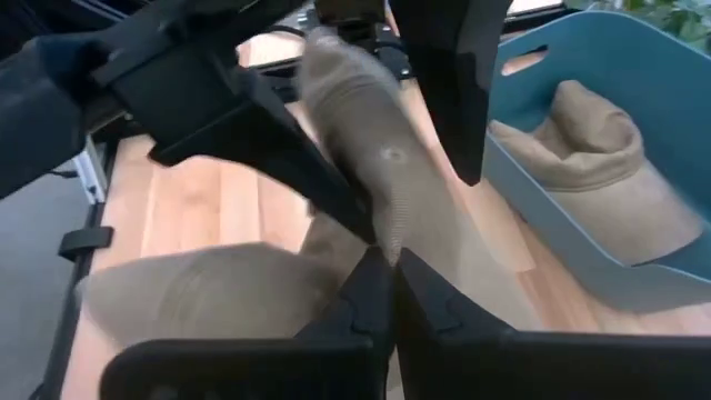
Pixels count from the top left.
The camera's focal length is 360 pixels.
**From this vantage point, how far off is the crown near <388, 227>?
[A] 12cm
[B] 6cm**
[A]

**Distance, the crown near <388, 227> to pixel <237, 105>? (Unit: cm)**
6cm

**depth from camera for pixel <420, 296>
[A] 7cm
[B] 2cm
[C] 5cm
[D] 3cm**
[A]

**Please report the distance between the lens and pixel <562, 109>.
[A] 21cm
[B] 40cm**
[B]

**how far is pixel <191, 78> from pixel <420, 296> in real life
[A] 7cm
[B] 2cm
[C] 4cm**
[A]

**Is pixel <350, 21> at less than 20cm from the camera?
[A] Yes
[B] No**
[B]

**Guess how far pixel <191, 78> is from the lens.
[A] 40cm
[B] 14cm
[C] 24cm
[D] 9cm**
[D]

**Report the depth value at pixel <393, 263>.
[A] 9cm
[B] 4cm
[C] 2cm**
[A]

